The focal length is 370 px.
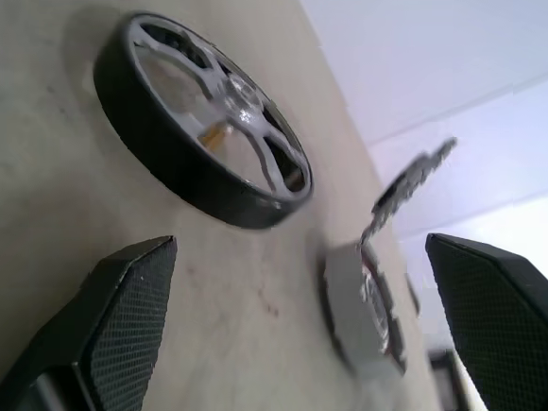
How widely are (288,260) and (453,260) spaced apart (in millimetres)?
124

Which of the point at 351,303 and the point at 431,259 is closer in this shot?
the point at 431,259

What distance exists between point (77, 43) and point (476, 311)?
0.436 ft

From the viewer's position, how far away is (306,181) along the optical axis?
0.160m

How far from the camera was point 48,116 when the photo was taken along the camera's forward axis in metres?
0.096

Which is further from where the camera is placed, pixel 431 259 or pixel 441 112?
pixel 441 112

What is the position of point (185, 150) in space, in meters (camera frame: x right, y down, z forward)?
(-0.026, -0.016, 0.110)

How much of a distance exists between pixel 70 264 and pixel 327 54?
0.725 m

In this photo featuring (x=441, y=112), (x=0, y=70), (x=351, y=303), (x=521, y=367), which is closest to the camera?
(x=521, y=367)

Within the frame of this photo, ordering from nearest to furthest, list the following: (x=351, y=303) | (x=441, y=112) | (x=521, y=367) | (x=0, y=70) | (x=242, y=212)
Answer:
1. (x=521, y=367)
2. (x=0, y=70)
3. (x=242, y=212)
4. (x=351, y=303)
5. (x=441, y=112)

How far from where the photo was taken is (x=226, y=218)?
134 mm

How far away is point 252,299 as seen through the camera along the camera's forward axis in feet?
0.503

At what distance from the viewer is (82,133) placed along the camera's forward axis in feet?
0.341

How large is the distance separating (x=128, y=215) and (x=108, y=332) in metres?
0.052

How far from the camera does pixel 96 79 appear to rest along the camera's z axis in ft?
0.374

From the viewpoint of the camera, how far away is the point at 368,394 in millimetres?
251

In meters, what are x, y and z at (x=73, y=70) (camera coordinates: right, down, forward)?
(-0.060, -0.040, 0.110)

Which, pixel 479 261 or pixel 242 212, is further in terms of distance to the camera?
pixel 242 212

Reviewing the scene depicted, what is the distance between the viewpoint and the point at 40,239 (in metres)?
0.082

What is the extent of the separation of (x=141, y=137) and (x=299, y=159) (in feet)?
0.262

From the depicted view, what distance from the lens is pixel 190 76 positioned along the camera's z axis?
5.49 inches

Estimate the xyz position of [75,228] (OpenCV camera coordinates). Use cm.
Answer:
(-4.9, 0.6, 9.1)
